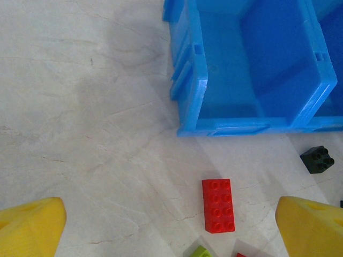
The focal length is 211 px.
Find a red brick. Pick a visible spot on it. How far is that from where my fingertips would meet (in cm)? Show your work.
Where the fingertips would meet: at (170, 208), depth ≈ 9.3 cm
Red brick: at (218, 206), depth ≈ 25.7 cm
Ahead = object depth - fingertip depth = 25.7 - 9.3 = 16.4 cm
Right of the fingertips ≈ 6.1 cm
Down from the fingertips ≈ 5.9 cm
Straight-line distance = √(ahead² + right² + down²) = √(16.4² + 6.1² + 5.9²) = 18.5 cm
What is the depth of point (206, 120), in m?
0.24
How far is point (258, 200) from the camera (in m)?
0.29
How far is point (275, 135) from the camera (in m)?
0.33
